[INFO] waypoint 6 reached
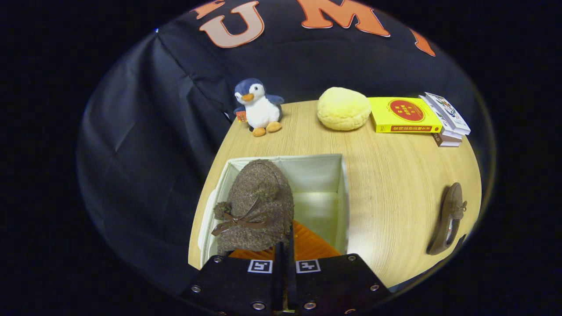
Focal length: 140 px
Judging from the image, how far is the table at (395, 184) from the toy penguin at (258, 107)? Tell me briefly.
Around 468 mm.

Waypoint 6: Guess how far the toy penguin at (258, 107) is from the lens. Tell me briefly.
About 423 mm from the camera.

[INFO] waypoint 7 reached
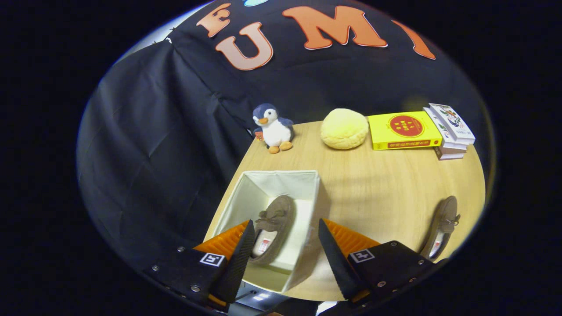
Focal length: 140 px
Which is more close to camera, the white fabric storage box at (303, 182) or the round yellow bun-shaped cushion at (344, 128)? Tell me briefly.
The white fabric storage box, by the look of it.

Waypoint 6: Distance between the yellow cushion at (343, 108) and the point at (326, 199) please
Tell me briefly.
Looks like 267 mm.

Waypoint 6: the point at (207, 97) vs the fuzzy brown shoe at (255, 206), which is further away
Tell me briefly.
The point at (207, 97) is the more distant one.

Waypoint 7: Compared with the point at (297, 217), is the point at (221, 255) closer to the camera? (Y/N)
Y

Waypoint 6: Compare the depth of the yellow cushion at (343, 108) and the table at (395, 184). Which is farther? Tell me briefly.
That would be the yellow cushion.

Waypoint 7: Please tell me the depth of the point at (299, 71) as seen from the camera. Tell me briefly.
It's roughly 512 mm from the lens.

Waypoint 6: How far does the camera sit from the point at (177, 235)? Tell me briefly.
I'd say 539 mm.

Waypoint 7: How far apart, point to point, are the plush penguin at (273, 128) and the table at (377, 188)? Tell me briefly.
Close to 433 mm.

